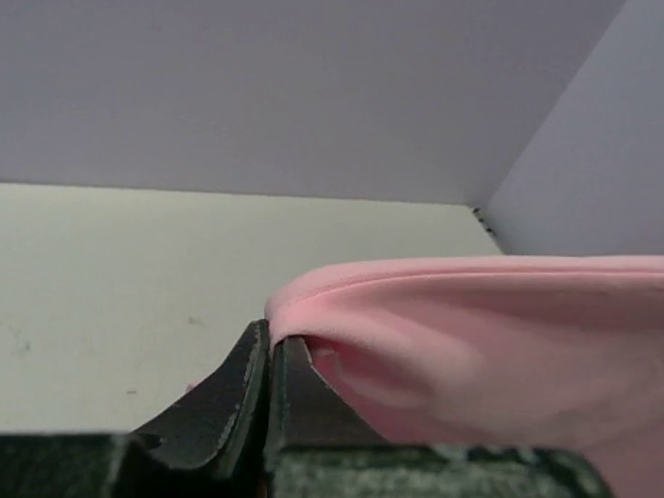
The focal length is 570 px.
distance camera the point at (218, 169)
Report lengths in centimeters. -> Looking through the camera, the point at (218, 169) is about 87.3 cm away.
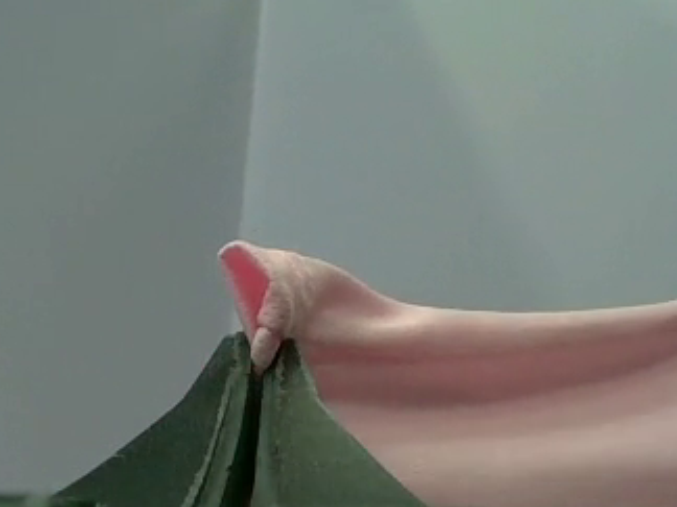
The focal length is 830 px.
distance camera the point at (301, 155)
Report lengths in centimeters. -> Looking through the camera, the point at (301, 155) is about 117.1 cm away.
